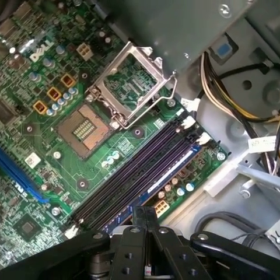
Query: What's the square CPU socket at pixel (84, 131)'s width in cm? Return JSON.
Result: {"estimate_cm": 3.9}
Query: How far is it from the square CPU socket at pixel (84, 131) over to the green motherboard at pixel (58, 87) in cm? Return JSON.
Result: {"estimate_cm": 4.9}
